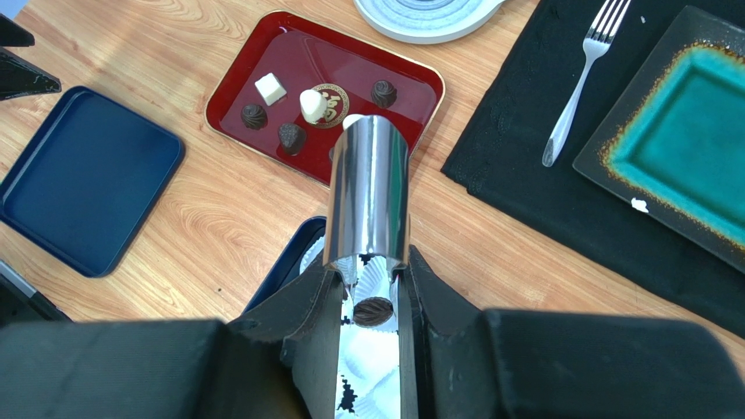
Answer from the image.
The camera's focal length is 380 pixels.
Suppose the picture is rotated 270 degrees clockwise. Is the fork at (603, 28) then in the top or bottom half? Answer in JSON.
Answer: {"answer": "top"}
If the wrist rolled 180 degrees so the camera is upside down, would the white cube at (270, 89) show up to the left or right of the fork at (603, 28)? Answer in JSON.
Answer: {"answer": "right"}
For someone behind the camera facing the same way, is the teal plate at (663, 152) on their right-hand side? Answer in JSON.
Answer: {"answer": "yes"}
